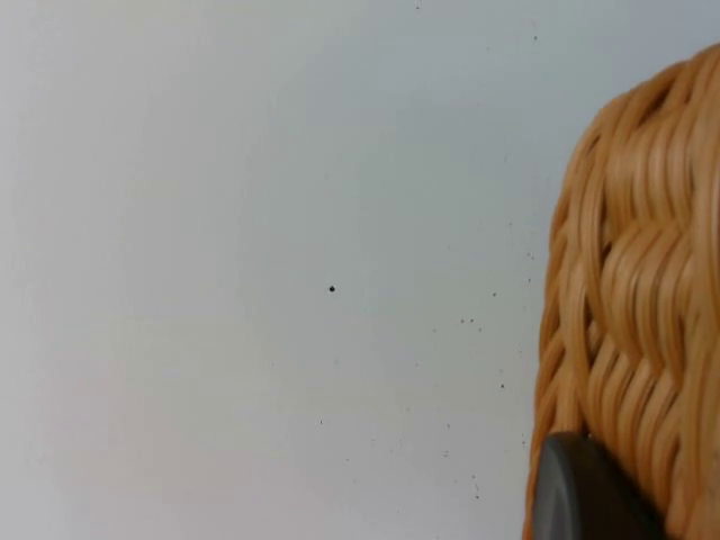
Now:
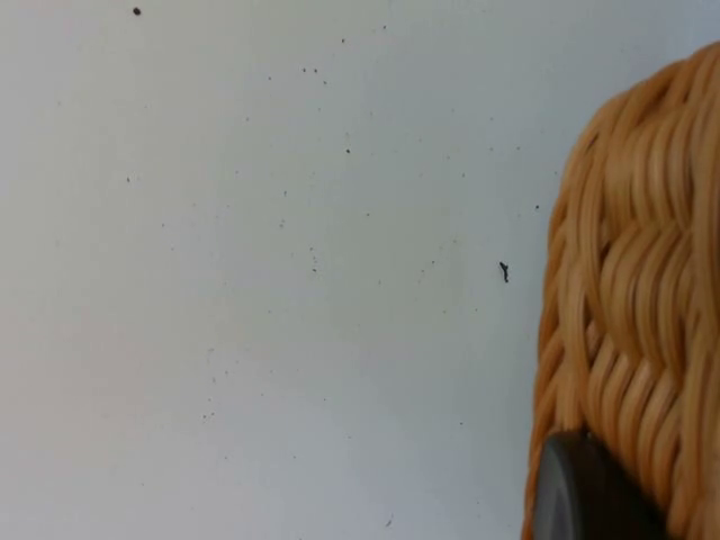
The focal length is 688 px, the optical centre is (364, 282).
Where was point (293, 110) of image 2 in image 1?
[452, 352]
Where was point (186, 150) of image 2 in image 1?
[364, 390]
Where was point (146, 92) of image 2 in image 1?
[334, 346]
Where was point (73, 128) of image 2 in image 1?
[279, 380]
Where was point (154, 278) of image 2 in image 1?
[337, 505]
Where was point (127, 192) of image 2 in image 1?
[317, 430]
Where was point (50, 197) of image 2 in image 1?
[258, 437]
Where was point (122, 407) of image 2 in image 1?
out of view
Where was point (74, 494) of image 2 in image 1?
out of view
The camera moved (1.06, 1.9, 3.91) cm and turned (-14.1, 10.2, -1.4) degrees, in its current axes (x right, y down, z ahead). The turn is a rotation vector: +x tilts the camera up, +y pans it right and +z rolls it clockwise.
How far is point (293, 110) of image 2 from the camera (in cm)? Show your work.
Match in image 1: (452, 352)
Lens distortion: small
Without the rotation = (452, 352) rotated by (14.1, -10.2, 1.4) degrees = (329, 182)
Disparity in y = 182 − 110 = 72 px
Pixels from centre = 182 − 282 = -100 px
Depth = (focal length × move down − pixels from centre × move ahead) ÷ disparity = (688 × 1.9 − (-100) × 3.91) ÷ 72 = (1307.2 − (-391)) ÷ 72 = 1698.2 ÷ 72 = 23.6 cm
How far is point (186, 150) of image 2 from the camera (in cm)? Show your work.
Match in image 1: (364, 390)
Lens distortion: small
Without the rotation = (364, 390) rotated by (14.1, -10.2, 1.4) degrees = (240, 218)
Disparity in y = 218 − 150 = 68 px
Pixels from centre = 218 − 282 = -64 px
Depth = (focal length × move down − pixels from centre × move ahead) ÷ disparity = (688 × 1.9 − (-64) × 3.91) ÷ 68 = (1307.2 − (-250.24)) ÷ 68 = 1557.44 ÷ 68 = 22.9 cm
